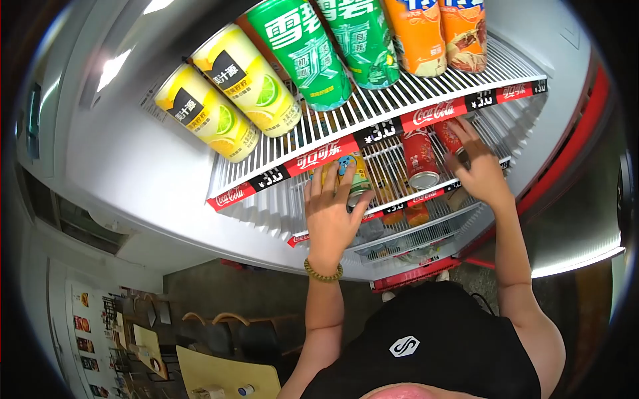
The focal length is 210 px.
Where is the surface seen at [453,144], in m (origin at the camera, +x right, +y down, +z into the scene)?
(0.239, -0.104, 0.301)

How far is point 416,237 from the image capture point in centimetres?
92.6

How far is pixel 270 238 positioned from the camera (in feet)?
1.186

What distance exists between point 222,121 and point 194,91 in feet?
0.162

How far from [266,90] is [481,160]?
0.337 m

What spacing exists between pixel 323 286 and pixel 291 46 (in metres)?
0.359

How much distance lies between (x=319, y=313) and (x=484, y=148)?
43.9 cm

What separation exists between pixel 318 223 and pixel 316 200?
3.9 centimetres

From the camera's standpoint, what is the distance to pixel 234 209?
294 mm

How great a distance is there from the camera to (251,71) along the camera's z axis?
6.17 inches

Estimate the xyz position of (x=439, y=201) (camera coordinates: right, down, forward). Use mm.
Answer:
(357, -2, 538)

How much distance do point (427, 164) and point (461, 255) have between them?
96.1 centimetres

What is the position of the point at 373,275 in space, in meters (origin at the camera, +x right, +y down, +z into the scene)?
(0.319, 0.442, 1.145)

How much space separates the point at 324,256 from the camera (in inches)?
12.89

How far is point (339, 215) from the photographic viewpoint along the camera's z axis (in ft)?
1.060

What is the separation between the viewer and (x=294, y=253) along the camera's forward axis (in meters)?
0.428

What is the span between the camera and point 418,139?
32.7cm

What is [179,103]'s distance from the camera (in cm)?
15.2
